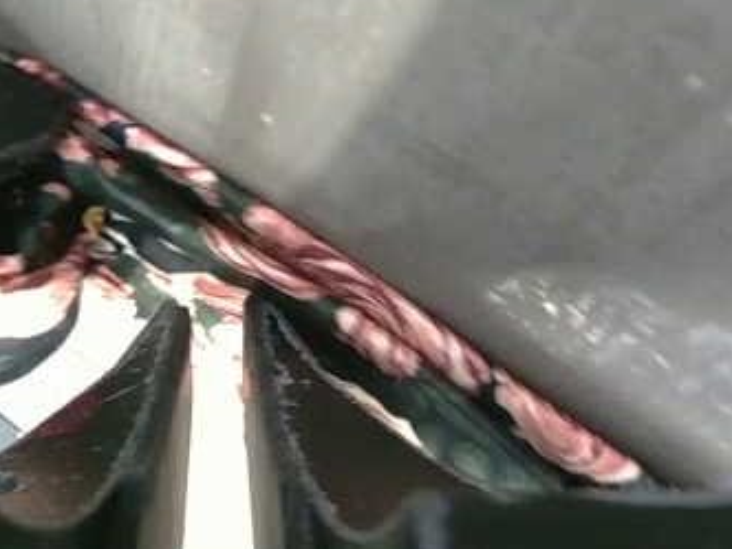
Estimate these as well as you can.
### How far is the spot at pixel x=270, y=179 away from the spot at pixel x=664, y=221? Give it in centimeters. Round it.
5 centimeters.

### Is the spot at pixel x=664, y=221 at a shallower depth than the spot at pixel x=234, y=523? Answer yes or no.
Yes.

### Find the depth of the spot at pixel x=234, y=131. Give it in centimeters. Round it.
12 centimeters.

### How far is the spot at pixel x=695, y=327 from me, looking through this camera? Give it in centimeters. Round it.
10 centimeters.

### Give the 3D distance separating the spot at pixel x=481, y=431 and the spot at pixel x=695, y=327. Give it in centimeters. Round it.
4 centimeters.

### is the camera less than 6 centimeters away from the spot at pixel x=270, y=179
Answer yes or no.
No.

